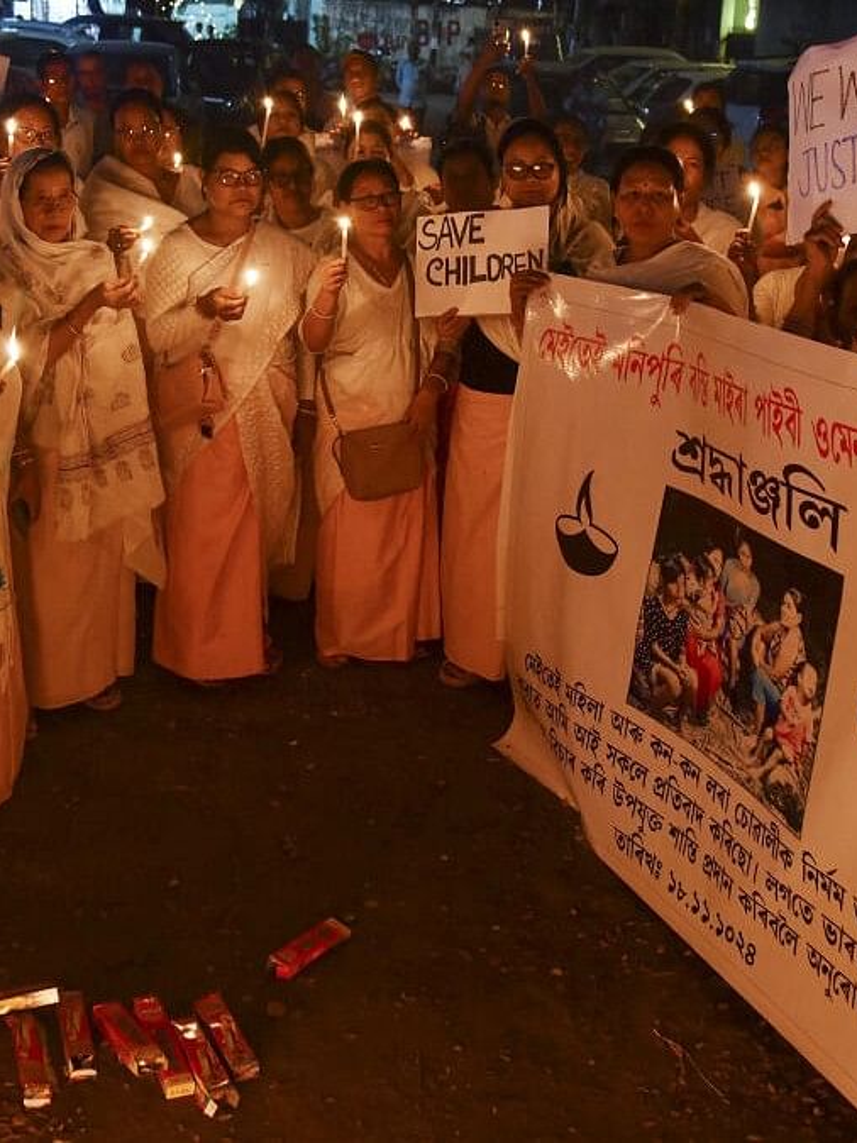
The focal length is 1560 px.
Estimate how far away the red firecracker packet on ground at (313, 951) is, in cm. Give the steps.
Opposite edges: (271, 974), (344, 922)
Real span ≈ 23.4 cm
Span in pixels = √((344 − 271)² + (974 − 922)²) = 90 px
Depth = focal length × real span ÷ span in pixels = 1560 × 23.4 ÷ 90 = 405.6 cm
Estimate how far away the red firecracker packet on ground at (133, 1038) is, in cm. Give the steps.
Opposite edges: (99, 1002), (152, 1073)
Real span ≈ 20.8 cm
Span in pixels = √((152 − 99)² + (1073 − 1002)²) = 89 px
Depth = focal length × real span ÷ span in pixels = 1560 × 20.8 ÷ 89 = 364.6 cm
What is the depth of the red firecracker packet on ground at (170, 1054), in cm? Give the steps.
Opposite edges: (144, 996), (183, 1100)
Real span ≈ 26.2 cm
Span in pixels = √((183 − 144)² + (1100 − 996)²) = 111 px
Depth = focal length × real span ÷ span in pixels = 1560 × 26.2 ÷ 111 = 368.2 cm
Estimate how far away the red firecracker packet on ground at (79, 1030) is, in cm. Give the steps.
Opposite edges: (70, 990), (83, 1081)
Real span ≈ 21.4 cm
Span in pixels = √((83 − 70)² + (1081 − 990)²) = 92 px
Depth = focal length × real span ÷ span in pixels = 1560 × 21.4 ÷ 92 = 362.9 cm
